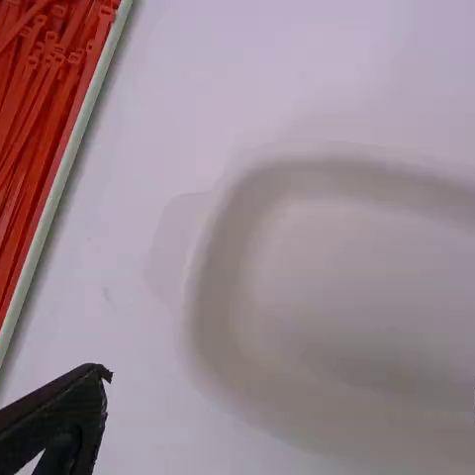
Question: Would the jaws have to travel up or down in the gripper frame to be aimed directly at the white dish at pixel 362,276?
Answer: Down.

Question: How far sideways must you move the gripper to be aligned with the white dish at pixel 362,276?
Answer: 1.5 in to the right.

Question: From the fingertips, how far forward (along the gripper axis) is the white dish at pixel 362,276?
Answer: Approximately 4.8 in.

